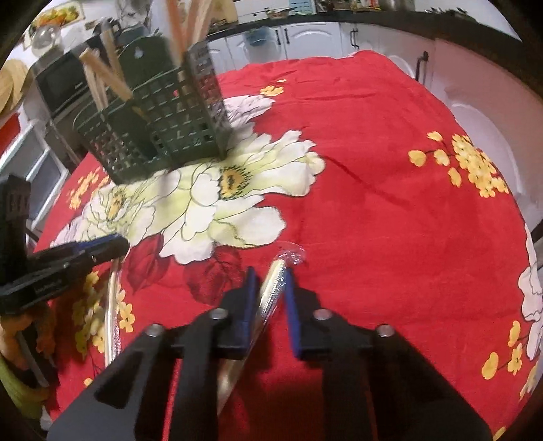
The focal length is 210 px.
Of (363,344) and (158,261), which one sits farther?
(158,261)

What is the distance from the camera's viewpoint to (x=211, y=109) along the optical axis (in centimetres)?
17.3

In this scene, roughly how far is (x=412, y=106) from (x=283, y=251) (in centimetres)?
24.6

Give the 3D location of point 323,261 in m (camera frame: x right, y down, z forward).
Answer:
(0.031, 0.023, 0.117)

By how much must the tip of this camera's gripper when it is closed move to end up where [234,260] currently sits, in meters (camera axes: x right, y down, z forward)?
(-0.024, -0.012, 0.001)

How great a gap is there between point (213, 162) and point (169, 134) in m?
0.058

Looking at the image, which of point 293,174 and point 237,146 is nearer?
point 293,174

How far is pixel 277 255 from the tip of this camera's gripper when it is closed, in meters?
0.017

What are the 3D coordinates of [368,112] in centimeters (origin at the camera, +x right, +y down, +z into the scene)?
(11.1, -12.4, 19.1)

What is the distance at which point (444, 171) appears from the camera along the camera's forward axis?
12.5cm

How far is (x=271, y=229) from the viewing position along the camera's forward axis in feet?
0.451

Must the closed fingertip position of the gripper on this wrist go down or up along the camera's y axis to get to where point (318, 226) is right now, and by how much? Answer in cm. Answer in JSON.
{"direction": "up", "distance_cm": 3.4}

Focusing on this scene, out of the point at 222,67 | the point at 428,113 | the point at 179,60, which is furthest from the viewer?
the point at 222,67

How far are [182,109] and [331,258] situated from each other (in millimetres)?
176

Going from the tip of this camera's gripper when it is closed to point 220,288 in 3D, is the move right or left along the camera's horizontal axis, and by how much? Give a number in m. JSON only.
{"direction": "left", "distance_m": 0.032}

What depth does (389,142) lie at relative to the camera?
156 mm

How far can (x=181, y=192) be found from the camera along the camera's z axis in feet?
0.587

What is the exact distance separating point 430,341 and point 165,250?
0.612 feet

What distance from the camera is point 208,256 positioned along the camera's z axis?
0.441 ft

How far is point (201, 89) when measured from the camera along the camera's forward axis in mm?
148

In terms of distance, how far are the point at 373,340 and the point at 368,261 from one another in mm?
55

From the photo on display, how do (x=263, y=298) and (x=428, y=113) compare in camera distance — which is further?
(x=428, y=113)

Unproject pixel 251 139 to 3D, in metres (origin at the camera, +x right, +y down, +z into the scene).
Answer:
(-0.019, -0.085, 0.203)

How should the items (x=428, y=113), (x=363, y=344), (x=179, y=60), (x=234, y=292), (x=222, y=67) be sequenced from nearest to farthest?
(x=363, y=344), (x=234, y=292), (x=179, y=60), (x=428, y=113), (x=222, y=67)

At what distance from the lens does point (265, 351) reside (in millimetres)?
94

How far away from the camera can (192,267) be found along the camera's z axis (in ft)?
0.433

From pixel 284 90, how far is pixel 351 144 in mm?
171
